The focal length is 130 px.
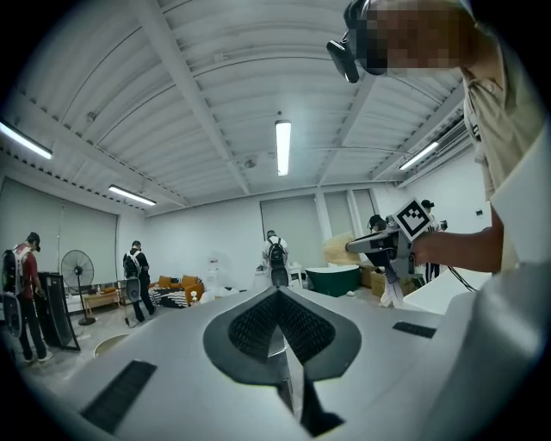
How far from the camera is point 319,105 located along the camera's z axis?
1324 mm

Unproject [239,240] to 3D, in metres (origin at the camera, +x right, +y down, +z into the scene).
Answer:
(-0.942, 0.506, 3.361)

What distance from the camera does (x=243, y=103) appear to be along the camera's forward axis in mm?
1221

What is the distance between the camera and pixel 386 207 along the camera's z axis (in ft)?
10.933

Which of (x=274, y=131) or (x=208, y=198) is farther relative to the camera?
(x=208, y=198)

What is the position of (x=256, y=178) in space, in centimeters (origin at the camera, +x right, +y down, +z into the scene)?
(-46.9, -105.7, 307.6)

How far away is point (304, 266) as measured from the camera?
331.9 cm

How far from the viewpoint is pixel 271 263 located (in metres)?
2.414

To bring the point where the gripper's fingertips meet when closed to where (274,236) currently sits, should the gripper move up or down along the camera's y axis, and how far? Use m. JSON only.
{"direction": "down", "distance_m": 0.257}

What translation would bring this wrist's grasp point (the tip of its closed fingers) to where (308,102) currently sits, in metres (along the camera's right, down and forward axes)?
(0.418, -1.573, 1.177)

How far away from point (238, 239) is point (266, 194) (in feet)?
4.802

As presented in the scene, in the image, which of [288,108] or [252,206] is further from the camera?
[252,206]

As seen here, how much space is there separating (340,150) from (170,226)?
4945 millimetres

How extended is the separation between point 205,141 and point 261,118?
923 millimetres

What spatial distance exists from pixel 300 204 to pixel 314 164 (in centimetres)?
120.8

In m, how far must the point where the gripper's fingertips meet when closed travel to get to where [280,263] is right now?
2.432

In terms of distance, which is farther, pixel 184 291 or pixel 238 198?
pixel 238 198

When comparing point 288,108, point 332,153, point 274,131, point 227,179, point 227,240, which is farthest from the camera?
point 227,240

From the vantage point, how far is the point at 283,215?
359.7 cm

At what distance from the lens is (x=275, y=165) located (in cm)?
266.1

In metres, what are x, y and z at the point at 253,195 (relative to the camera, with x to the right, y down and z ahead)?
(-0.617, -0.735, 3.622)

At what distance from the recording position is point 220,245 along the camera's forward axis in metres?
3.332

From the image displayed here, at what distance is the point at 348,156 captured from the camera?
2480mm

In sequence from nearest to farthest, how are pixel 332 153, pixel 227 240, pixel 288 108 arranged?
1. pixel 288 108
2. pixel 332 153
3. pixel 227 240

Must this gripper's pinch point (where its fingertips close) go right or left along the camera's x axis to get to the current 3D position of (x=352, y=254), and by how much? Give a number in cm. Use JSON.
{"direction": "right", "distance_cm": 18.2}

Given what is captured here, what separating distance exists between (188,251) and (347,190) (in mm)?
4988

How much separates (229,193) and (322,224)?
2.657m
